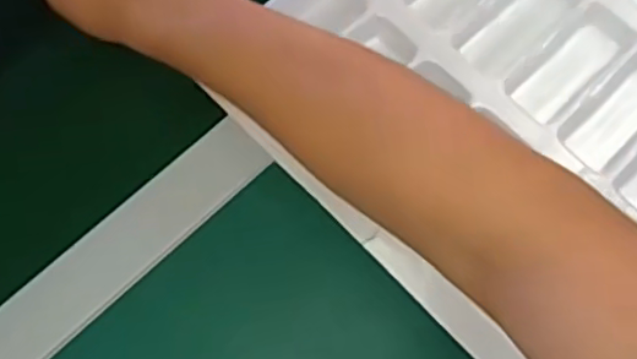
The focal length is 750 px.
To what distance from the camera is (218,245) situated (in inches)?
17.24

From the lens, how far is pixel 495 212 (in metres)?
0.29

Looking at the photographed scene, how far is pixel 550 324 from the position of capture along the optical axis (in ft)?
0.91

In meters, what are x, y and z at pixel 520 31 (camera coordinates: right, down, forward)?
(0.133, -0.097, 0.489)

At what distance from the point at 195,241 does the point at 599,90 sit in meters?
0.26

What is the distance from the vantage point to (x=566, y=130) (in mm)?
446

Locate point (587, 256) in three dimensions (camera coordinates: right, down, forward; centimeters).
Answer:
(9.8, 2.8, 26.9)

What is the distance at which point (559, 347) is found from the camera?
10.76 inches

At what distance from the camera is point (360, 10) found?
1.557ft

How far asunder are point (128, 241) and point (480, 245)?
0.750ft

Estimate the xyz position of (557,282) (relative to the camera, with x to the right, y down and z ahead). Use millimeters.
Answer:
(89, 38, 274)

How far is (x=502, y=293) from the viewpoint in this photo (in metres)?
0.29

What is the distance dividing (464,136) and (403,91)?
39 millimetres

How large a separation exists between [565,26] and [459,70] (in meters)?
0.07

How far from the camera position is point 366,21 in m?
0.47

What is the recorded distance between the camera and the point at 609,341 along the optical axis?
0.847 feet
